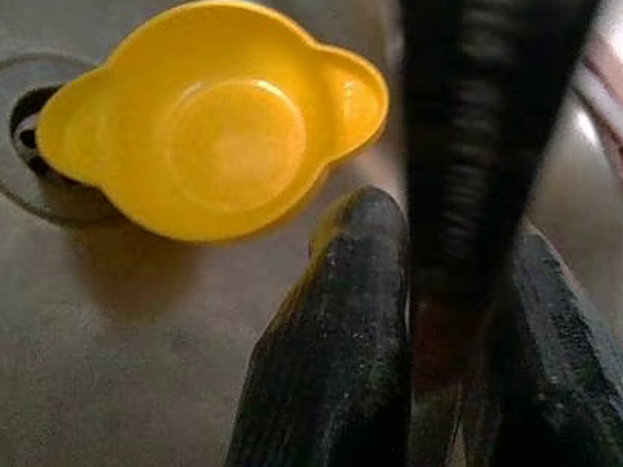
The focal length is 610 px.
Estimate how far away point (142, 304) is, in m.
0.27
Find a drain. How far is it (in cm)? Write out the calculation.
Position in the image: (6, 98)
Endpoints: (20, 57), (50, 221)
Span in pixels = √((50 − 20)² + (221 − 57)²) = 167 px
Physical span ≈ 7.4 cm
Depth = focal length × physical span ÷ span in pixels = 610 × 7.4 ÷ 167 = 27.0 cm
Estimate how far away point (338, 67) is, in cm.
25.6
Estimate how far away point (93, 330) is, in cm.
24.8
